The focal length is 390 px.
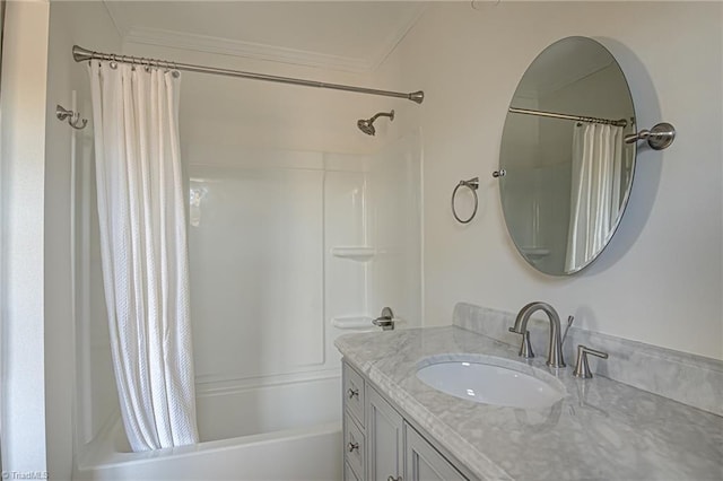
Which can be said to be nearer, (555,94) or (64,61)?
(555,94)

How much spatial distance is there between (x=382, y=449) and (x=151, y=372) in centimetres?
109

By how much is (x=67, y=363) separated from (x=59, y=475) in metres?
0.39

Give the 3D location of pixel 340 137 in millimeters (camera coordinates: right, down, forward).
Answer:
(-150, -742, 2766)

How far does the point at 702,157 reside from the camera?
800 millimetres

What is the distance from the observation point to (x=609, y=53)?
991 millimetres

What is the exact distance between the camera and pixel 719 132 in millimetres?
771

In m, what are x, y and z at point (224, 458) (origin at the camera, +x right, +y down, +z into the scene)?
(-0.58, 0.93, 1.63)

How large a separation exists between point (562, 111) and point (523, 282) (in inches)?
21.7

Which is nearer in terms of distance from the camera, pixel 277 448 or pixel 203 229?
pixel 277 448

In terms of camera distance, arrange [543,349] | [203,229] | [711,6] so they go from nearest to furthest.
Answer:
[711,6] → [543,349] → [203,229]

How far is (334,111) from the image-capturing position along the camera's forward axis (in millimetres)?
2752

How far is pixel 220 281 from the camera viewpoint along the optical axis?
8.16 feet

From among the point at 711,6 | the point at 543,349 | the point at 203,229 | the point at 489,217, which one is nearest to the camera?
the point at 711,6

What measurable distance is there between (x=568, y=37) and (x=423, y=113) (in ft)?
3.07

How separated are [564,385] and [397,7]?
197cm

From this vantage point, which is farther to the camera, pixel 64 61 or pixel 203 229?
pixel 203 229

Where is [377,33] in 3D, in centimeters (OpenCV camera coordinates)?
(10, -125, 232)

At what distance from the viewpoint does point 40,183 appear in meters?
1.25

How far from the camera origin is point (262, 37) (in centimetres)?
239

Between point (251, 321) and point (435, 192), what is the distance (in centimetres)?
149

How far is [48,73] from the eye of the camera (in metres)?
1.32

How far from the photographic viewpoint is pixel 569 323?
3.45 feet
